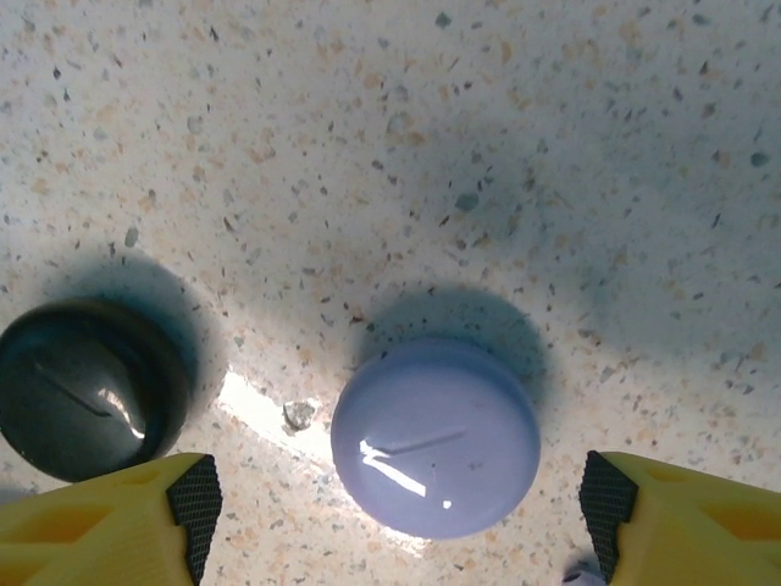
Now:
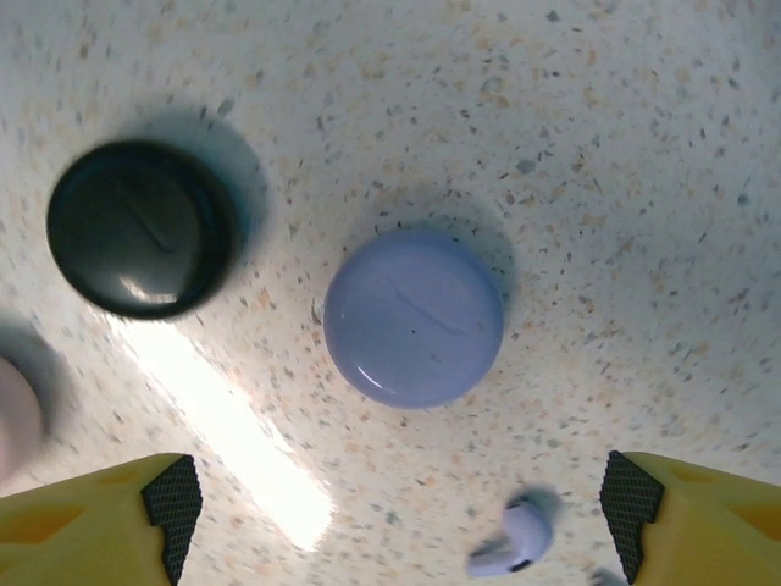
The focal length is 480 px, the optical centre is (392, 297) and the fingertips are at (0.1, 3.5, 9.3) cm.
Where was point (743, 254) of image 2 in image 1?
[778, 225]
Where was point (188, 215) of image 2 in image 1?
[117, 372]
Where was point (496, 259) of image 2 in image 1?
[465, 315]
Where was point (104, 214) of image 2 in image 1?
[36, 394]
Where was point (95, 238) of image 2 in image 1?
[37, 420]
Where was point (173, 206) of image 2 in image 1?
[97, 371]
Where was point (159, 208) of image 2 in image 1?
[82, 376]
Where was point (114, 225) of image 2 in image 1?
[48, 403]
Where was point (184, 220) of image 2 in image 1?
[113, 379]
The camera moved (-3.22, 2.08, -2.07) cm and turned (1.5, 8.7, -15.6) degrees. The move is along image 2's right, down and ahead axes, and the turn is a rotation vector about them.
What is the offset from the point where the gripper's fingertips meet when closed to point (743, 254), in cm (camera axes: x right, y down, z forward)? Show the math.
Same point in image 1: (778, 225)
Lens distortion: small
Corrected for the turn = (778, 225) rotated by (-1.5, -8.7, 15.6) degrees = (673, 331)
Parallax in y = 331 - 254 = 77 px
Pixels from centre = 331 - 297 = 34 px
Depth = (focal length * move down - pixels from centre * move ahead) / parallax = (480 * 2.08 - 34 * (-2.07)) / 77 = (998.4 - (-70.38)) / 77 = 1068.78 / 77 = 13.9 cm
Right of the camera = (x - centre x) * depth / focal length = (743 - 392) * 13.9 / 480 = 10.2 cm
Down from the camera = (y - centre y) * depth / focal length = (254 - 297) * 13.9 / 480 = -1.2 cm
Offset = (right, down, depth) - fingertips = (10.2, -1.2, 13.9) - (0.1, 3.5, 9.3) = (10.1, -4.7, 4.6) cm
Would the fingertips close on that exact spot? no
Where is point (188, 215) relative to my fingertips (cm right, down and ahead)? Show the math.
Same point in image 1: (117, 372)
Lens distortion: small
Corrected for the turn = (117, 372) rotated by (-1.5, -8.7, 15.6) degrees = (-4, 298)
Parallax in x = -4 - 188 = -192 px
Pixels from centre = -4 - 392 = -396 px
Depth = (focal length * move right - pixels from centre * move ahead) / parallax = (480 * (-3.22) - (-396) * (-2.07)) / (-192) = (-1545.6 - 819.72) / (-192) = -2365.32 / (-192) = 12.3 cm
Right of the camera = (x - centre x) * depth / focal length = (188 - 392) * 12.3 / 480 = -5.2 cm
Down from the camera = (y - centre y) * depth / focal length = (215 - 297) * 12.3 / 480 = -2.1 cm
Offset = (right, down, depth) - fingertips = (-5.2, -2.1, 12.3) - (0.1, 3.5, 9.3) = (-5.3, -5.6, 3.0) cm
Would the fingertips close on that exact spot? no
